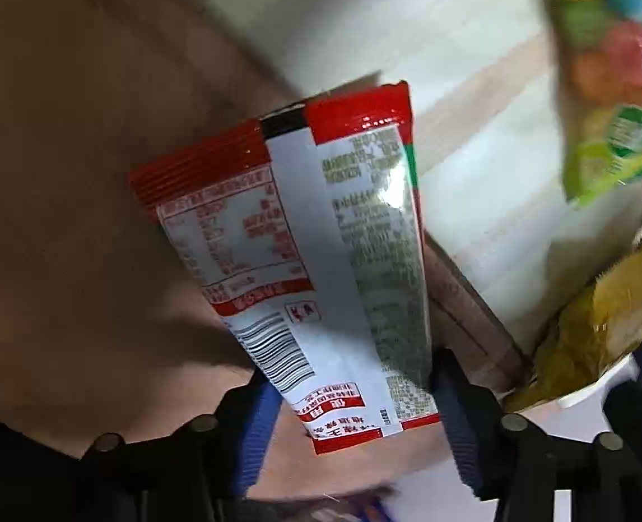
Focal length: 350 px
Q1. In this picture, how far from the camera is point (333, 88) in inches?
A1. 2.5

Q2. In this picture, how far from the camera is point (210, 279) in inches?
A2. 3.0

Q3. In this picture, how far from the camera is point (308, 291) in inches?
A3. 3.1

Q4. In this picture, how far from the camera is point (249, 186) in inches?
A4. 2.5

Q5. In this picture, how far from the camera is point (129, 225) in inches?
A5. 2.8

